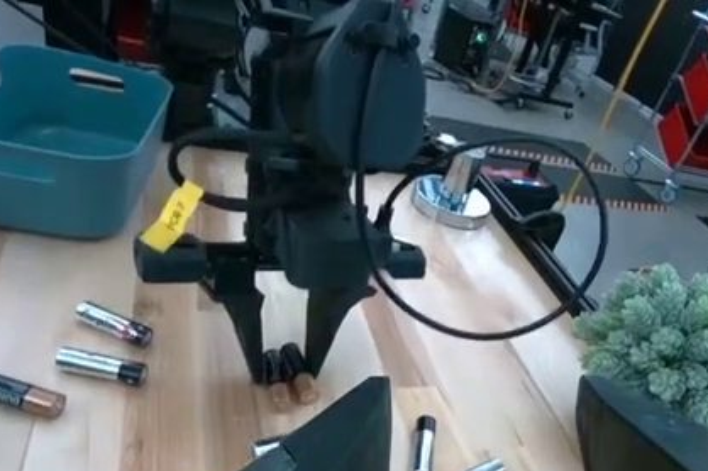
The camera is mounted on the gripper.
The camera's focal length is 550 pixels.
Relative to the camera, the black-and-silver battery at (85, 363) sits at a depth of 331 millimetres.
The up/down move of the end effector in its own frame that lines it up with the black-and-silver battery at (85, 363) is 93 millimetres down.
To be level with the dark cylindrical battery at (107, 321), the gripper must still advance 238 millimetres.
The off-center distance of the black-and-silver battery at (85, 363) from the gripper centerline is 222 millimetres left.
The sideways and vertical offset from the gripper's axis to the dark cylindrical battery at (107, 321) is 226 millimetres left and 80 millimetres down.
